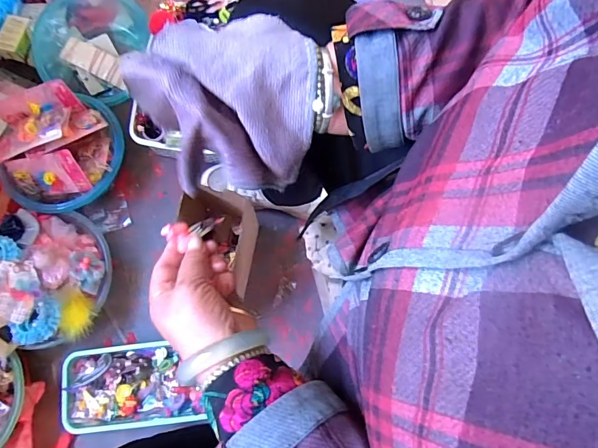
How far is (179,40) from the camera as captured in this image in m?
0.307

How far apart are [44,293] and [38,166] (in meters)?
0.220

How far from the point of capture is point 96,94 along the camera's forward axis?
866 millimetres

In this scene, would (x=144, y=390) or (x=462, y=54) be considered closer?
(x=462, y=54)

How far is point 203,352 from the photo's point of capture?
298 mm

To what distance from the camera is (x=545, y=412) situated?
0.447 feet

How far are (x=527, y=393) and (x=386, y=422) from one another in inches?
2.94

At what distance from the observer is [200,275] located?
32.9cm

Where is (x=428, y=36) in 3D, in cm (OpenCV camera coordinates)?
(9.3, -13.4, 31.0)

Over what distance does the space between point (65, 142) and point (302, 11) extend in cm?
51.6

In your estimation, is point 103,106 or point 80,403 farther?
point 103,106

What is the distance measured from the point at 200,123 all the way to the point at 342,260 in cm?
14.7

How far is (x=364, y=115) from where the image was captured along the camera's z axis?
32.9 cm

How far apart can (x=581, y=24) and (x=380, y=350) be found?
18.2cm

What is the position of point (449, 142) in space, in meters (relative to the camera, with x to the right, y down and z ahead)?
(0.082, -0.045, 0.236)

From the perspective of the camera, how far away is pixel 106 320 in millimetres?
764

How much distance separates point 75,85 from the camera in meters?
0.883

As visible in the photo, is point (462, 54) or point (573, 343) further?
point (462, 54)

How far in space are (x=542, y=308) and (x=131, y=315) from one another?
2.455 ft

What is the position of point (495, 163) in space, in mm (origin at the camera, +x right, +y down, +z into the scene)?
(92, -28, 201)

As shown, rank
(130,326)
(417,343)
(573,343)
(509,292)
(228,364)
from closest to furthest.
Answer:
(573,343) → (509,292) → (417,343) → (228,364) → (130,326)

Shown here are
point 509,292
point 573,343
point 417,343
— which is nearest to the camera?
point 573,343

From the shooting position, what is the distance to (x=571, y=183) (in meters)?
0.134
